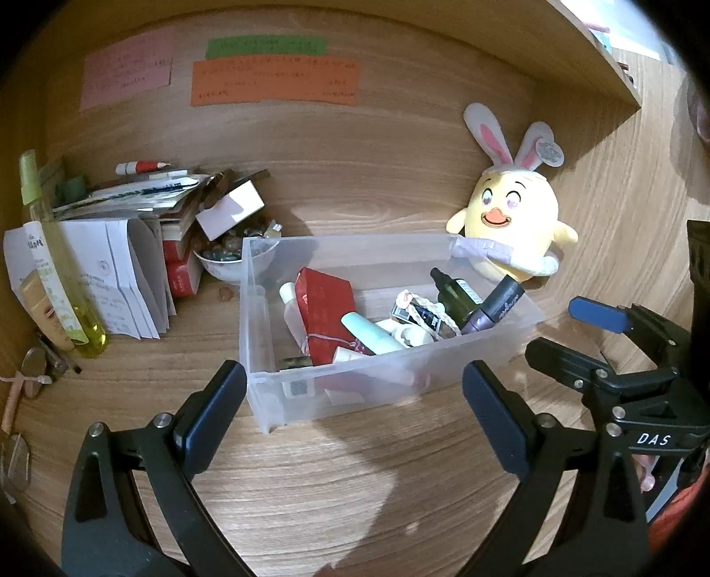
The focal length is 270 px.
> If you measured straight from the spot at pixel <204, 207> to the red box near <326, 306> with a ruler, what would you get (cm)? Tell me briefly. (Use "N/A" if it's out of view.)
About 15.8 cm apart.
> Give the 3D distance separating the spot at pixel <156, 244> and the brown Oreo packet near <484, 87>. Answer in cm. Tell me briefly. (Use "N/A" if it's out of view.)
N/A
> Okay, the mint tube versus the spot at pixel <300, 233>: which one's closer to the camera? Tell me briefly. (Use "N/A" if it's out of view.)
It looks like the mint tube is nearer.
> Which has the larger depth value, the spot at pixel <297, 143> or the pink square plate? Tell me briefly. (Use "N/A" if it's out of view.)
N/A
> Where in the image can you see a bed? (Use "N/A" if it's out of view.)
N/A
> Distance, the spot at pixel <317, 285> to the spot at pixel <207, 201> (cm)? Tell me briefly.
I'd say 14.2 cm.
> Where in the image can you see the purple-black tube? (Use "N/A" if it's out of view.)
<494, 304>
